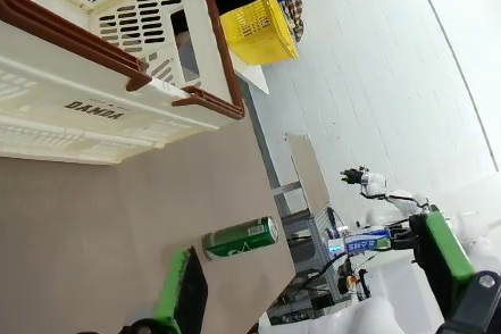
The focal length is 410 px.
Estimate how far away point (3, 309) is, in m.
0.275
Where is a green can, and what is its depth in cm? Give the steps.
Position in the image: (241, 236)
Edges: (235, 224), (244, 253)
Span in pixels = sqrt((244 - 235)^2 + (253 - 224)^2) = 30 px
Physical span: about 5.3 cm
Depth = focal length * physical span / span in pixels = 410 * 5.3 / 30 = 72.4 cm
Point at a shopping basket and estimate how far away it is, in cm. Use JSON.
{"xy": [43, 53], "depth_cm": 19.8}
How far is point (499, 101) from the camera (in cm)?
433.8
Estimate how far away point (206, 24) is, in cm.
52.1
